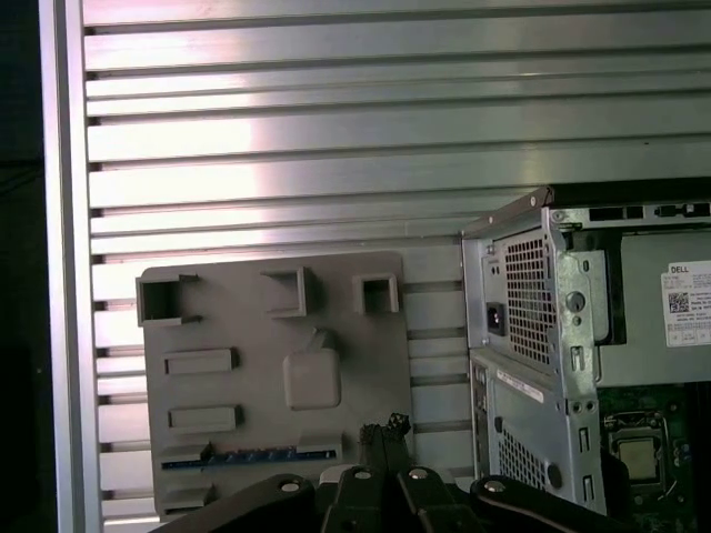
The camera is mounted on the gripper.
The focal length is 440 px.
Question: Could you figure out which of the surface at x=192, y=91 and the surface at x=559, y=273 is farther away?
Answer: the surface at x=192, y=91

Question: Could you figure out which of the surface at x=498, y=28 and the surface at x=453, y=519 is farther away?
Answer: the surface at x=498, y=28

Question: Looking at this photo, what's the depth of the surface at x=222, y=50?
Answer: 0.381m

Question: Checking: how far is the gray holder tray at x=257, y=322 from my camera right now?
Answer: 0.367m

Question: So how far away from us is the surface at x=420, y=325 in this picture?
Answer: 0.376m

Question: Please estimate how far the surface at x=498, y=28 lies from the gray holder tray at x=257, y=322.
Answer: 0.332m

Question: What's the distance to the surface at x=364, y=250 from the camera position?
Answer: 0.378m

